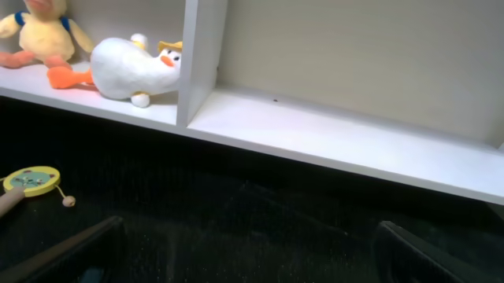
The gap from the gripper tips to the rattle drum @ (29, 181) is around 312 mm.
